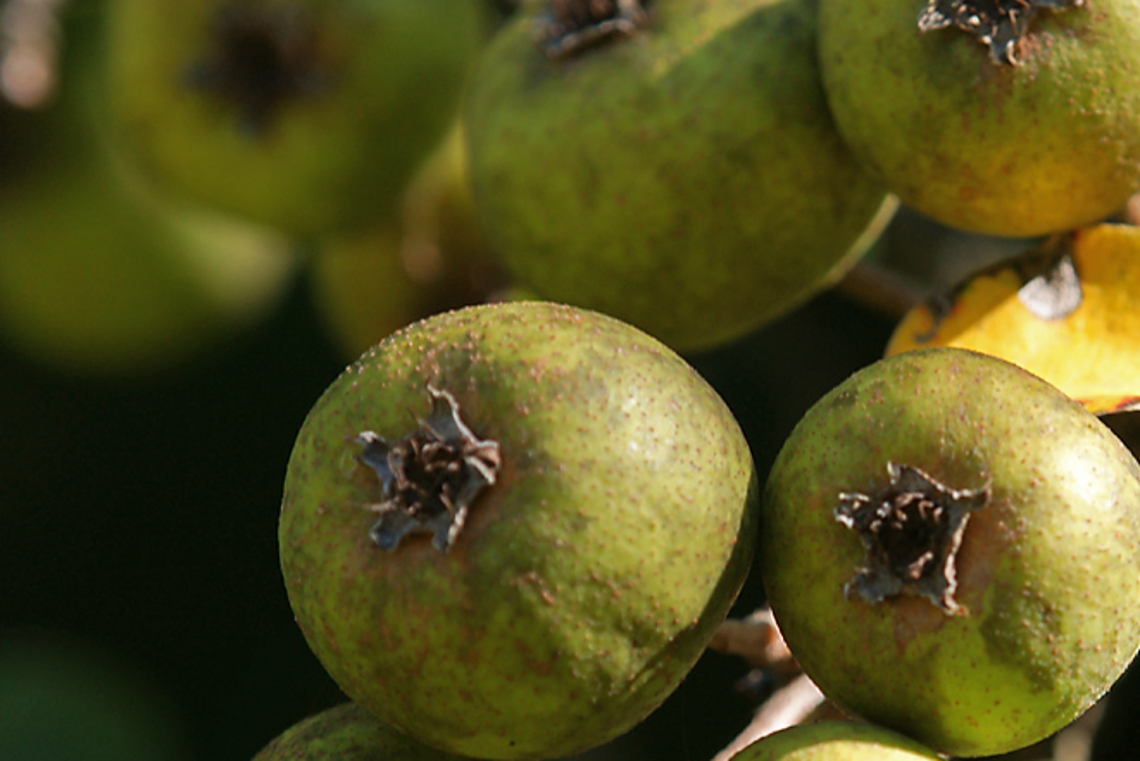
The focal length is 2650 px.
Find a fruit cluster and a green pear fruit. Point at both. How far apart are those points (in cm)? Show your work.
Fruit cluster: at (609, 446), depth ≈ 16.5 cm
Green pear fruit: at (516, 528), depth ≈ 16.3 cm
Difference in the image plane ≈ 0.8 cm
Depth difference = 16.5 - 16.3 = 0.2 cm
Distance = √(difference in the image plane² + depth difference²) = √(0.8² + 0.2²) = 0.8 cm
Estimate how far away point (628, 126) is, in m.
0.19
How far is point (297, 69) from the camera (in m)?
0.24
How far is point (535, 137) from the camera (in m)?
0.20
